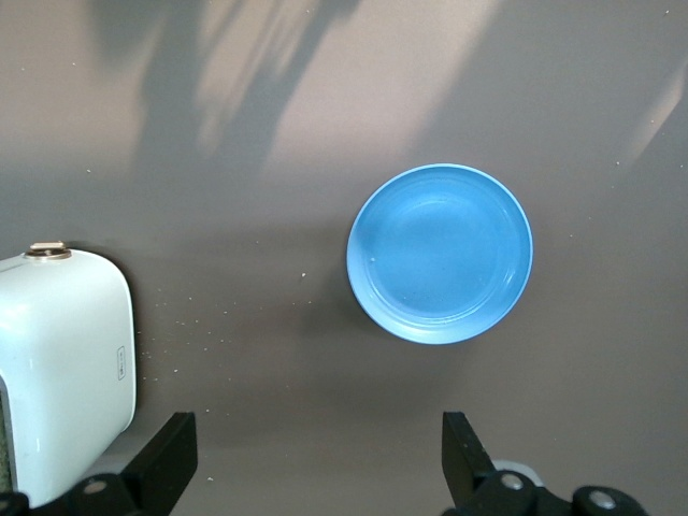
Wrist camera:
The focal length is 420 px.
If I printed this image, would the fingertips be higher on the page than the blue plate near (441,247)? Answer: No.
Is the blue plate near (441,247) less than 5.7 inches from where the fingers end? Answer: No.
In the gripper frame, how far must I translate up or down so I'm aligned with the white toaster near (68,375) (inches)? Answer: Down: 2.2 inches.
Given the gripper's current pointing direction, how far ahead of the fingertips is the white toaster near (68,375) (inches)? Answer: 7.7 inches.
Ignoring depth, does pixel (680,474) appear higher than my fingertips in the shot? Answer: No.
